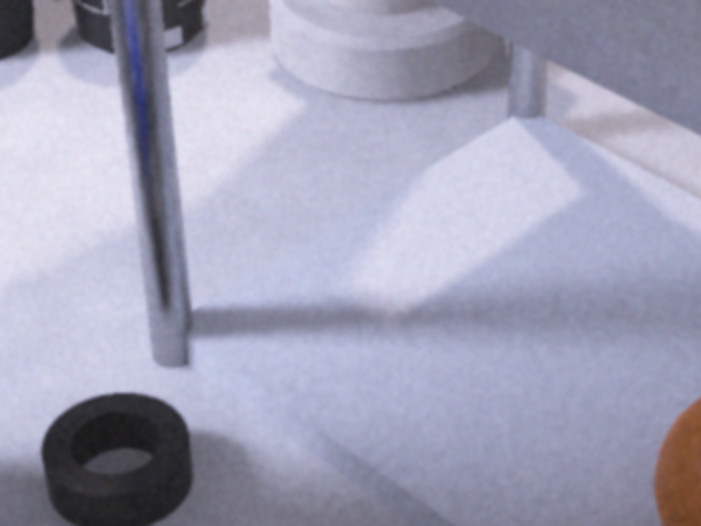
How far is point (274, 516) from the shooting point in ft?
2.15

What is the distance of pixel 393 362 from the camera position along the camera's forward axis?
2.279 ft

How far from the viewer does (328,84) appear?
85.8 cm

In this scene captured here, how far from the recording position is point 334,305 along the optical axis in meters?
0.72

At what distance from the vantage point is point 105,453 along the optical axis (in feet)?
2.24

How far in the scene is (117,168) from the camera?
82.3 cm

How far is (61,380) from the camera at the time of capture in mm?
714

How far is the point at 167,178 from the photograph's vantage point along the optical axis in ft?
2.17

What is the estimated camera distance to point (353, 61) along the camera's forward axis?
0.84m
